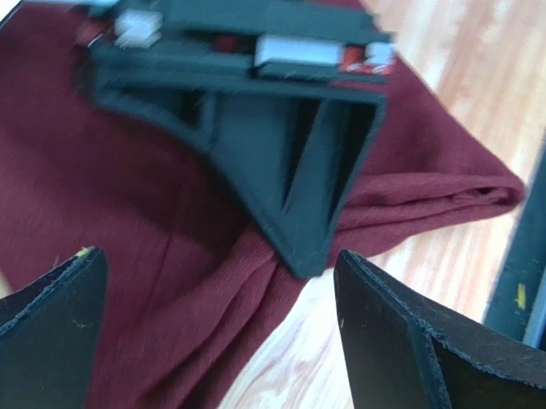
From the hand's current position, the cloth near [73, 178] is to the left.
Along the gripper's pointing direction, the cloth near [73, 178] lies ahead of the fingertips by 0.07 meters.
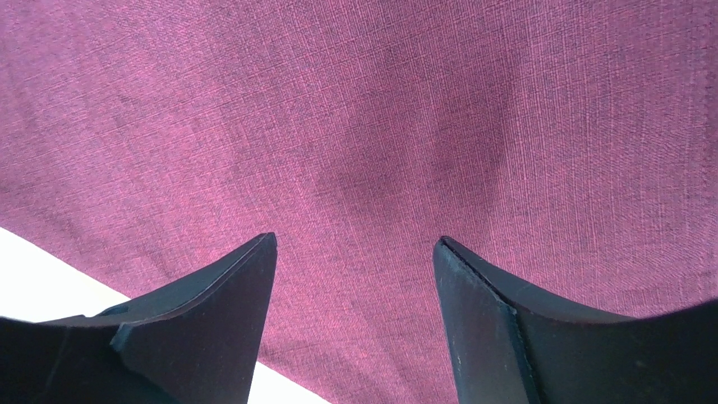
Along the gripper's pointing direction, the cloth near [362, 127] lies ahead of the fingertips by 0.05 meters.
